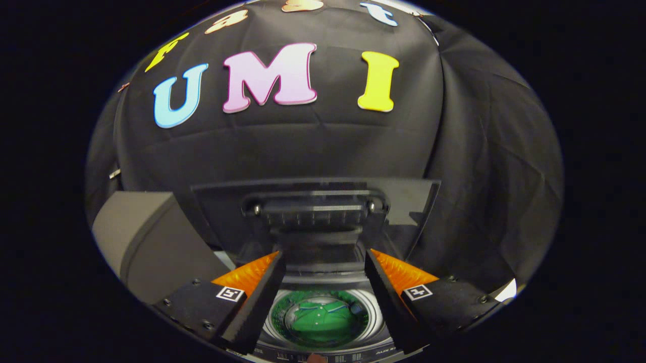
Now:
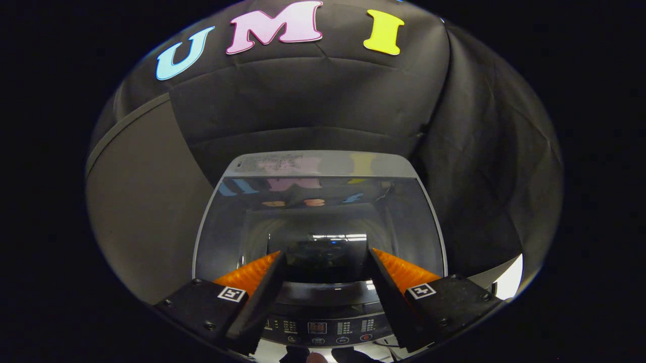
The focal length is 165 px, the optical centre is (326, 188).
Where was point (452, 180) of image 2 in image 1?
[446, 232]
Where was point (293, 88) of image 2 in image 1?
[291, 159]
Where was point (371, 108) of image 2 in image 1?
[365, 174]
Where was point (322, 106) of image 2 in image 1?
[319, 176]
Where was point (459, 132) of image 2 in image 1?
[451, 185]
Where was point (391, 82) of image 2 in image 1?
[385, 146]
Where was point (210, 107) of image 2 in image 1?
[211, 169]
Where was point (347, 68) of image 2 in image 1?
[342, 135]
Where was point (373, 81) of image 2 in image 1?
[367, 147]
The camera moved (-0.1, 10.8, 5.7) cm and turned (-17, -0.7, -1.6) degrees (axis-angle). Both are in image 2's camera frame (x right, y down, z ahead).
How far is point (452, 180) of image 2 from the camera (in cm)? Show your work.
Same point in image 1: (446, 232)
Lens distortion: too large to triangulate
Estimated depth ≈ 60.3 cm
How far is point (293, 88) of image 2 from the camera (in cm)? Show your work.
Same point in image 1: (291, 159)
Lens distortion: too large to triangulate
Estimated depth ≈ 48.3 cm
